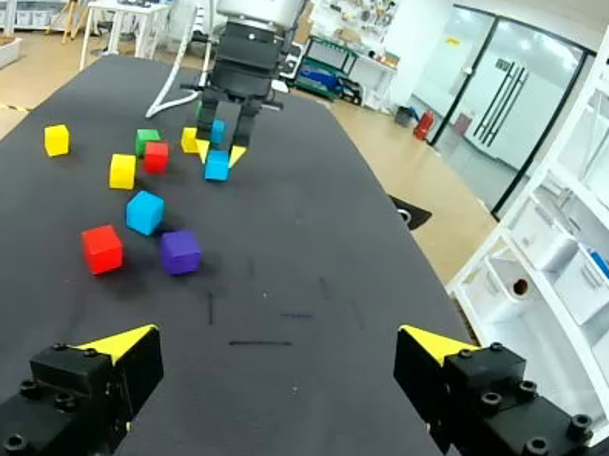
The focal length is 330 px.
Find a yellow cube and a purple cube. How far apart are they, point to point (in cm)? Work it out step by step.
Yellow cube: at (56, 134), depth ~ 34.5 cm
Purple cube: at (179, 247), depth ~ 28.8 cm
Offset in the image plane ~ 25.3 cm
Depth offset = 34.5 - 28.8 = 5.7 cm
Distance = sqrt(offset in the image plane**2 + depth offset**2) = sqrt(25.3**2 + 5.7**2) = 25.9 cm
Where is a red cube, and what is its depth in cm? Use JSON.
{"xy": [100, 242], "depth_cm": 25.3}
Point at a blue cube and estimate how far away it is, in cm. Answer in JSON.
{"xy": [145, 211], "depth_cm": 30.8}
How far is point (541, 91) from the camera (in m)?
2.639
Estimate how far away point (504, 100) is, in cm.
315.3
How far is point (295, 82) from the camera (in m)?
3.820
